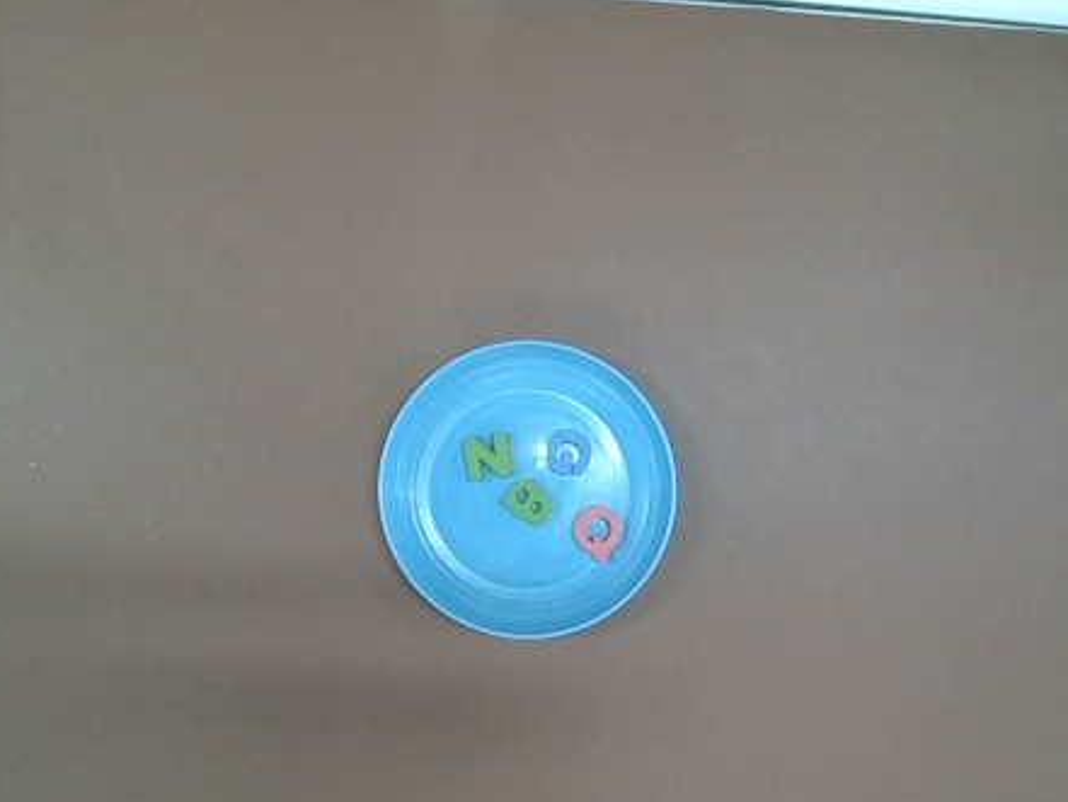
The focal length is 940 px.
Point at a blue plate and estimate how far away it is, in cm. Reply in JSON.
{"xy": [529, 466], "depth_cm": 64.2}
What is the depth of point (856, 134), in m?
0.647
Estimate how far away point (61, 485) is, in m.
0.644
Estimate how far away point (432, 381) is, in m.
0.623
